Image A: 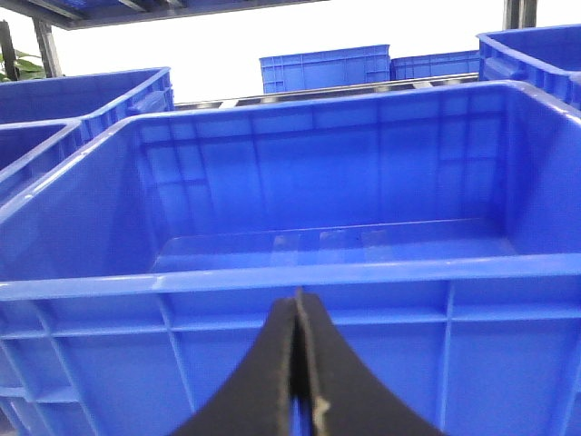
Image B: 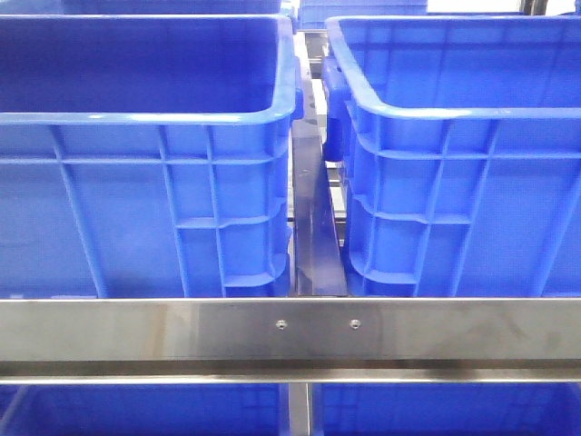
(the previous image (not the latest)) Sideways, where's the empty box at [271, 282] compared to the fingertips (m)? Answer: The off-center distance of the empty box at [271, 282] from the gripper centerline is 0.010 m to the left.
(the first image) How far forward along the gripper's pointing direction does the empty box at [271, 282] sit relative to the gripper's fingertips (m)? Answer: Along the gripper's pointing direction, the empty box at [271, 282] lies ahead of the fingertips by 0.080 m.
